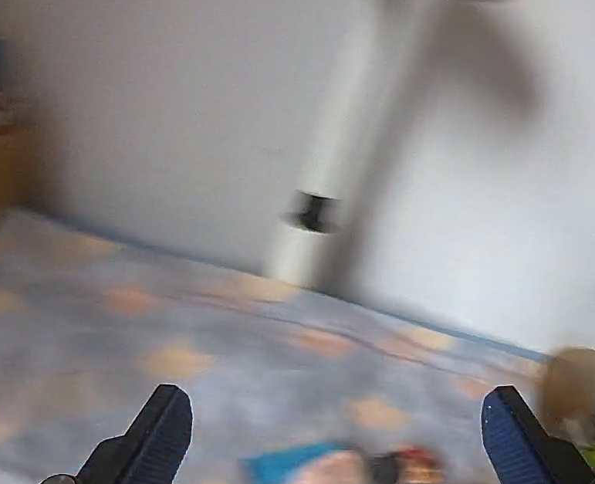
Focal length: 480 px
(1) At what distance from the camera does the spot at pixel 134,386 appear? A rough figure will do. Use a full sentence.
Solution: The z-distance from the camera to the spot at pixel 134,386 is 36 centimeters.
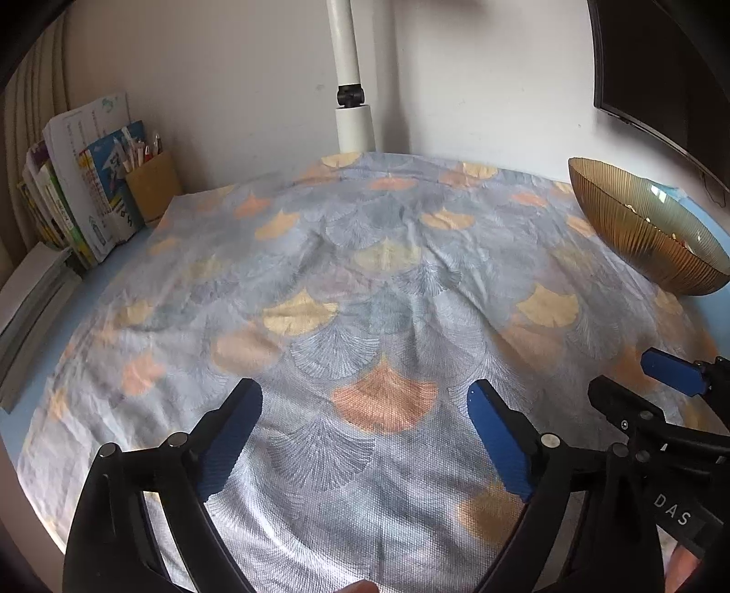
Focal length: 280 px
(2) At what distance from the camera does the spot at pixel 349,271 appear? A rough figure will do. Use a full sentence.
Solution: The z-distance from the camera to the spot at pixel 349,271 is 22 centimeters.
